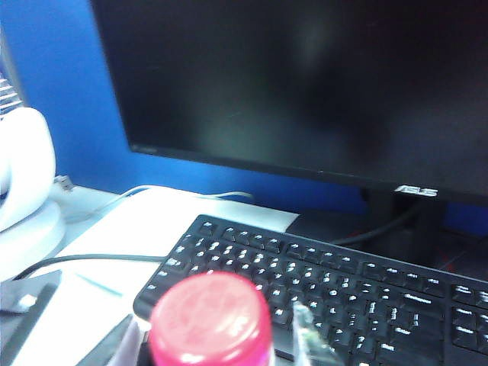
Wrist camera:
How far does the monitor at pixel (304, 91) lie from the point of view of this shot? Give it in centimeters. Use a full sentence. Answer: Looking through the camera, the monitor at pixel (304, 91) is about 29.0 centimeters away.
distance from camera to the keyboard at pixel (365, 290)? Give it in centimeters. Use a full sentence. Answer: The z-distance from the camera to the keyboard at pixel (365, 290) is 34.3 centimeters.
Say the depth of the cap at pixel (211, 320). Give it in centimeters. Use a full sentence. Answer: The z-distance from the camera to the cap at pixel (211, 320) is 9.0 centimeters.
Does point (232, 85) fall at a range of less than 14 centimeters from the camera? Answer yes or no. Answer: No.
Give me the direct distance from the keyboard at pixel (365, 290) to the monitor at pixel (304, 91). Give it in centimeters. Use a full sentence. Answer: The monitor at pixel (304, 91) lies at a distance from the keyboard at pixel (365, 290) of about 20.2 centimeters.
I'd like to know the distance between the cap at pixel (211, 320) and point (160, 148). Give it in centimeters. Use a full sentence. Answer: Going straight from the cap at pixel (211, 320) to point (160, 148) covers 31.8 centimeters.
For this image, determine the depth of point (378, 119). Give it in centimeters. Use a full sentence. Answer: Measured from the camera, point (378, 119) is 28.0 centimeters away.
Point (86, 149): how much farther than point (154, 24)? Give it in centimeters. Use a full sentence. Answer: The camera's distance to point (86, 149) is greater than its distance to point (154, 24) by 32.9 centimeters.
